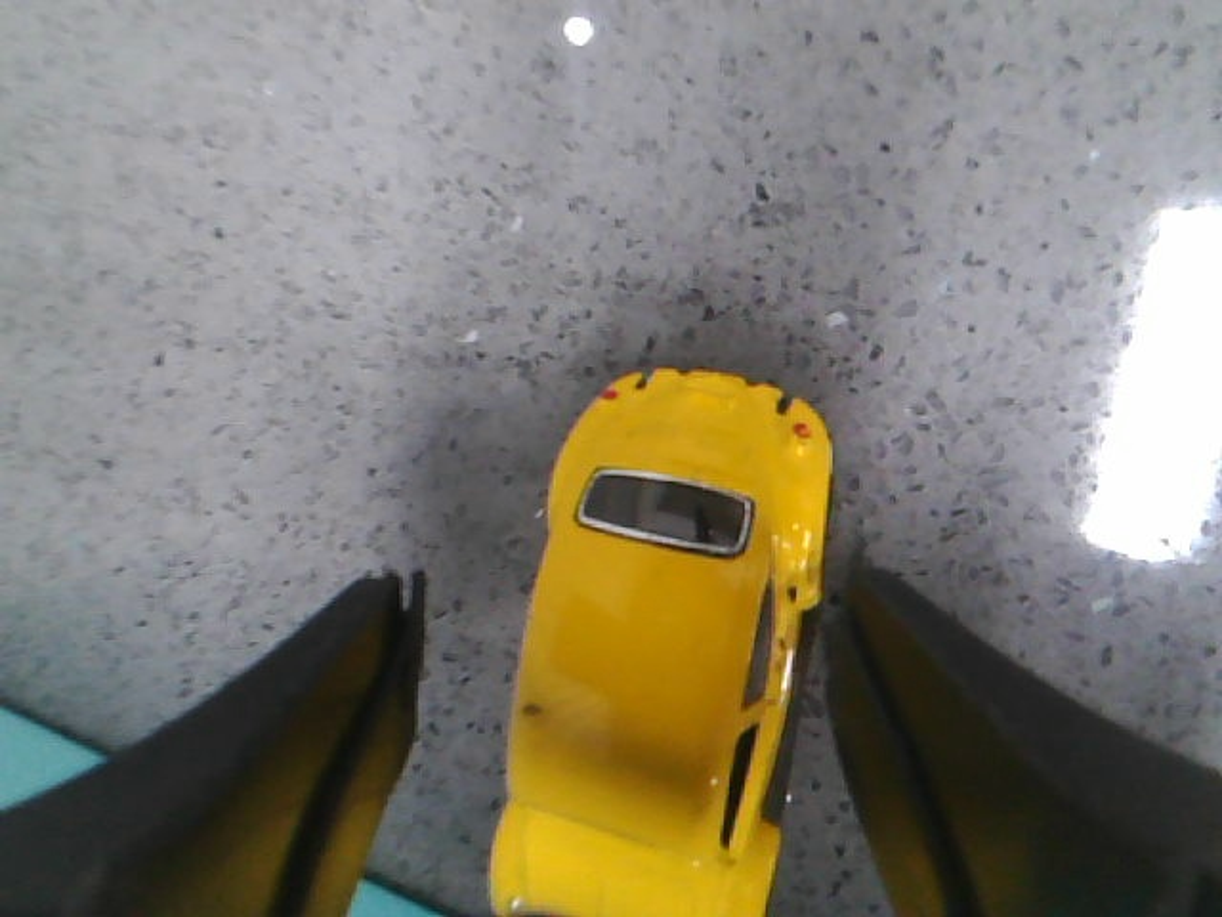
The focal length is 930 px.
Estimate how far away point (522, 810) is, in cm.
13.0
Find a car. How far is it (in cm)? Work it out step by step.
Position in the image: (680, 568)
Endpoints: (526, 629), (799, 675)
Apparent size = sqrt((799 - 526)^2 + (675 - 629)^2) = 277 px
Physical size ≈ 4.0 cm
Distance from the camera = focal length * physical size / apparent size = 930 * 4.0 / 277 = 13.4 cm
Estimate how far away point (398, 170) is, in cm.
19.3
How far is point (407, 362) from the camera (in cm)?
19.3
